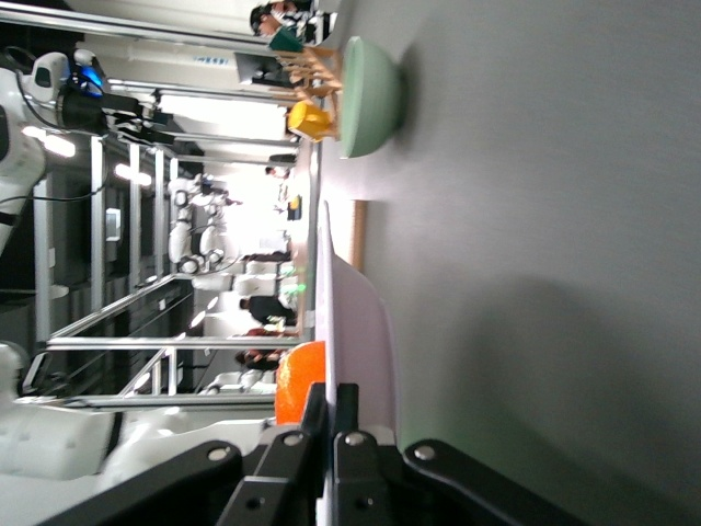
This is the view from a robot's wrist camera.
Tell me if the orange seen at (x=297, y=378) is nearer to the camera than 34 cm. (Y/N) Y
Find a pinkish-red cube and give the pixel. Pinkish-red cube not visible
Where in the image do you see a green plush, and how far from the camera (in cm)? Not in this picture
